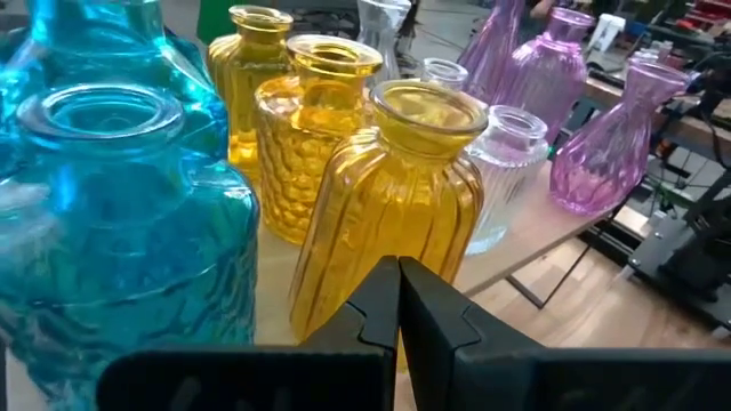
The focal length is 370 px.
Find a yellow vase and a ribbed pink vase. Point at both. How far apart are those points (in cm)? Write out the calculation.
Yellow vase: pixel (400, 200), depth ≈ 11.7 cm
Ribbed pink vase: pixel (600, 161), depth ≈ 26.8 cm
Difference across the image ≈ 16.2 cm
Depth difference = 26.8 - 11.7 = 15.1 cm
Straight-line distance = √(difference across the image² + depth difference²) = √(16.2² + 15.1²) = 22.1 cm
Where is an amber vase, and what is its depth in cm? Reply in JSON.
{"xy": [247, 53], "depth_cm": 19.7}
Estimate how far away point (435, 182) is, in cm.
12.0
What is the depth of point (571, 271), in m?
0.471
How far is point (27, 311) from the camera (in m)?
0.071
